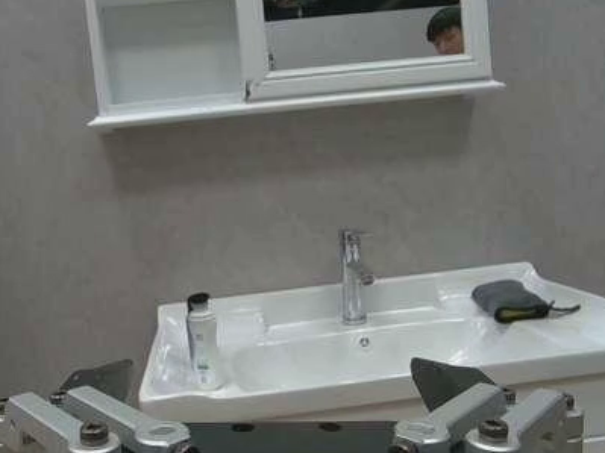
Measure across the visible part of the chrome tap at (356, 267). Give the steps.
Real span ~ 17.9 cm
Edges: (355, 232), (358, 322)
Span in pixels = sqrt((358 - 355)**2 + (322 - 232)**2) = 90 px
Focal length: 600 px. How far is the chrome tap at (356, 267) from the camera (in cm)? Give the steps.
Depth = focal length * real span / span in pixels = 600 * 17.9 / 90 = 119.3 cm
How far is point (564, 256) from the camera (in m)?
1.245
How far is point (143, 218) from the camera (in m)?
1.173
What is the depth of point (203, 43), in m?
1.135
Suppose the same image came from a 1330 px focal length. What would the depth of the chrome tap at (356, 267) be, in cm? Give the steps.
Depth = focal length * real span / span in pixels = 1330 * 17.9 / 90 = 264.5 cm
